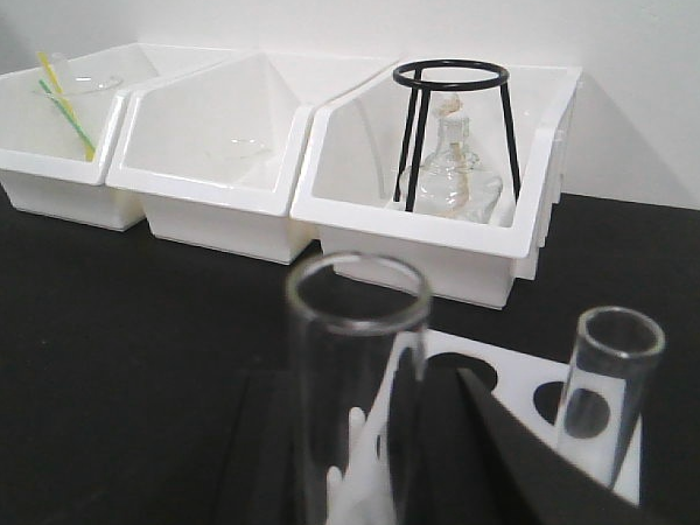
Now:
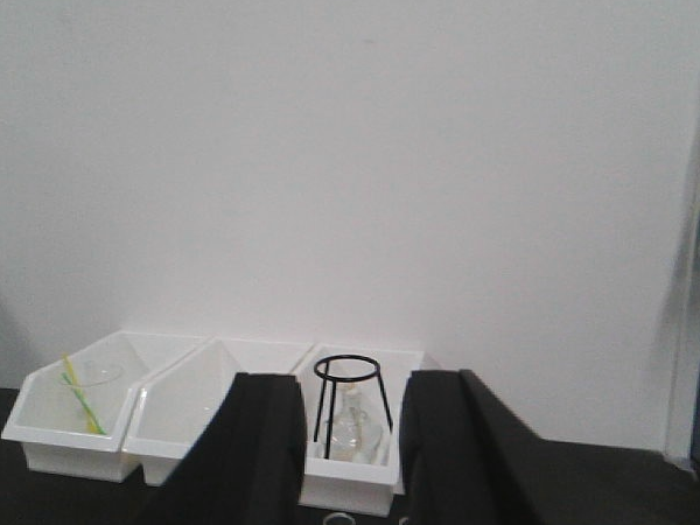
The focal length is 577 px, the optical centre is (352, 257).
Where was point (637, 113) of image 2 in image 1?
out of view
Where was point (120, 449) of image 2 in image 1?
[103, 182]
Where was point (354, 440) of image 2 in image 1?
[454, 193]
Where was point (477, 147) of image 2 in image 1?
out of view
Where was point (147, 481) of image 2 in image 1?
[153, 231]
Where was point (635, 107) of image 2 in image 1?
out of view
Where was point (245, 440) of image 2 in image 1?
on the gripper
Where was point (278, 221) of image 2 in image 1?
out of view
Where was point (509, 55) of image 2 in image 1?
out of view
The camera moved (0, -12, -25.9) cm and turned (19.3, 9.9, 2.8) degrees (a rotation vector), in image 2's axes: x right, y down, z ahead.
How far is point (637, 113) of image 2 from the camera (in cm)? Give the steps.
In image 1: out of view, so can't triangulate
Estimated depth ≈ 68.9 cm
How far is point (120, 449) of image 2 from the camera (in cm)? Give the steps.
In image 1: (103, 182)
Lens distortion: small
With the camera's turn undone = (103, 182) rotated by (-19.3, -9.9, -2.8) degrees = (-32, 398)
Disparity in x = -32 - 120 = -152 px
Pixels from centre = -32 - 352 = -384 px
Depth = (focal length * move right - pixels from centre * move ahead) / disparity = (577 * 0 - (-384) * (-25.9)) / (-152) = (0 - 9945.6) / (-152) = -9945.6 / (-152) = 65.4 cm
